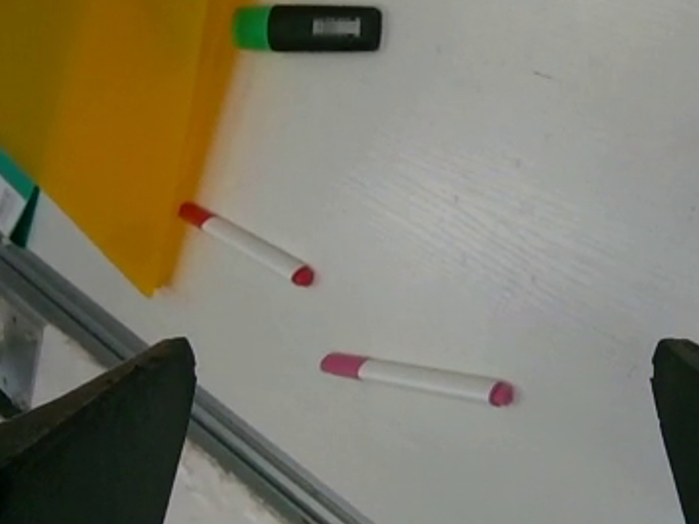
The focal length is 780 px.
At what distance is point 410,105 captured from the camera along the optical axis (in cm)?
41.0

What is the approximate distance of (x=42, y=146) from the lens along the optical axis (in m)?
0.635

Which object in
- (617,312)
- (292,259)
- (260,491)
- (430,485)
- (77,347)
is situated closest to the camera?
(617,312)

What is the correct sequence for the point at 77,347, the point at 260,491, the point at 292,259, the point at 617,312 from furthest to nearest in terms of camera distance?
the point at 77,347, the point at 260,491, the point at 292,259, the point at 617,312

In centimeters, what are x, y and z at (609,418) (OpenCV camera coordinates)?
(12.2, 7.3, 35.3)

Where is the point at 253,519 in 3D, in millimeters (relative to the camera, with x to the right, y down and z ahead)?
(-61, 167, 516)

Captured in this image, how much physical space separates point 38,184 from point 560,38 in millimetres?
456

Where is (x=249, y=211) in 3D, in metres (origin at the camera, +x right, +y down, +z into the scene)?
(-0.062, -0.032, 0.499)

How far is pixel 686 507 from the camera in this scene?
5.01 inches

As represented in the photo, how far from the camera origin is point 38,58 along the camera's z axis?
62.5 centimetres

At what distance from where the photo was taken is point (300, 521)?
0.497 meters

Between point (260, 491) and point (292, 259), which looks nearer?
point (292, 259)

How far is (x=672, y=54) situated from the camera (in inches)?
12.55

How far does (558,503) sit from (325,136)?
236mm

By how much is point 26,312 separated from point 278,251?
0.299 m

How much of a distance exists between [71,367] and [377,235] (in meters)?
0.328

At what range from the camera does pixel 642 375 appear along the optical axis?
0.341 metres

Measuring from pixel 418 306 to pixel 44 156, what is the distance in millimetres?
366

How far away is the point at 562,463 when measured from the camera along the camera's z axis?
1.221 feet

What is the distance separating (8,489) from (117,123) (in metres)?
0.505

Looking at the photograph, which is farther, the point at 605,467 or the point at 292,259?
the point at 292,259

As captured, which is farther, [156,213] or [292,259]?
[156,213]

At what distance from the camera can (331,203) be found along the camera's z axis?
0.454m
